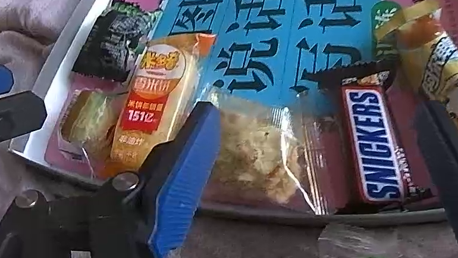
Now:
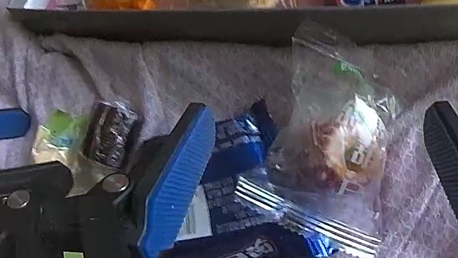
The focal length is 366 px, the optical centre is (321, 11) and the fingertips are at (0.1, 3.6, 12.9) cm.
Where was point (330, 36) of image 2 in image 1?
[356, 232]
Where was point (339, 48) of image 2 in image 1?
[364, 240]
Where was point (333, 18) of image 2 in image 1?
[360, 222]
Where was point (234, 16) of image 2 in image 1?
[256, 216]
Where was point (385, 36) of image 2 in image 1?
[410, 221]
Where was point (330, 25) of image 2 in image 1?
[356, 224]
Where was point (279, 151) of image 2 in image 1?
out of view
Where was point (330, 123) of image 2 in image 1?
out of view
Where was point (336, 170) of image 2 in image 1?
out of view
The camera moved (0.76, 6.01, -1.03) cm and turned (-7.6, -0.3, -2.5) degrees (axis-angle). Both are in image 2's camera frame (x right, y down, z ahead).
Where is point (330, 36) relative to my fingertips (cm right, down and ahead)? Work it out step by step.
In image 1: (356, 232)
Lens distortion: too large to triangulate
Estimated depth ≈ 14.6 cm
Right of the camera = (x - centre x) · depth / focal length = (330 - 321) · 14.6 / 366 = 0.4 cm
Down from the camera = (y - centre y) · depth / focal length = (36 - 11) · 14.6 / 366 = 1.0 cm
Offset = (right, down, depth) - fingertips = (0.4, 1.0, 14.6) - (0.1, 3.6, 12.9) = (0.3, -2.6, 1.7) cm
If I closed now, would that point be between the fingertips? no
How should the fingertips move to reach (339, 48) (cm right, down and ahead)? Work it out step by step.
In image 1: (364, 240)
Lens distortion: too large to triangulate
Estimated depth ≈ 15.0 cm
Right of the camera = (x - centre x) · depth / focal length = (339 - 321) · 15.0 / 366 = 0.7 cm
Down from the camera = (y - centre y) · depth / focal length = (48 - 11) · 15.0 / 366 = 1.5 cm
Offset = (right, down, depth) - fingertips = (0.7, 1.5, 15.0) - (0.1, 3.6, 12.9) = (0.6, -2.1, 2.1) cm
If I closed now, would that point be between the fingertips? no
